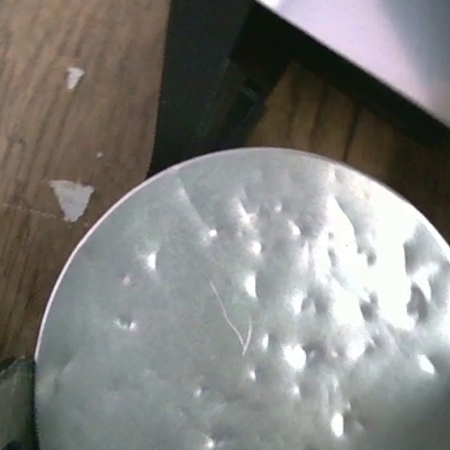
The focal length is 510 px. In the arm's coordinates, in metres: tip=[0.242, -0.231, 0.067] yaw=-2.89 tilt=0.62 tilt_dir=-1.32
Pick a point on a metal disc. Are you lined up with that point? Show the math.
Metal disc: pixel (264, 335)
Going straight down, the gripper lands at: (263, 383)
Offset right in the image ~ 0.000 m
Offset up in the image ~ 0.009 m
Image right, in the arm's axes = (cos(yaw), sin(yaw)) = (cos(-2.89), sin(-2.89)) = (-0.969, -0.249)
Image up, in the arm's axes = (-sin(yaw), cos(yaw)) = (0.249, -0.969)
Move = offset right * image right + offset up * image up = 0.000 * (-0.969, -0.249) + 0.009 * (0.249, -0.969) = (0.002, -0.009) m
Goal = tip + move = (0.242, -0.231) + (0.002, -0.009) = (0.244, -0.240) m
Distance to move = sqrt(0.002**2 + (-0.009)**2) = 0.009 m
Lined up (within 0.02 m)? 0.009 < 0.02, so yes
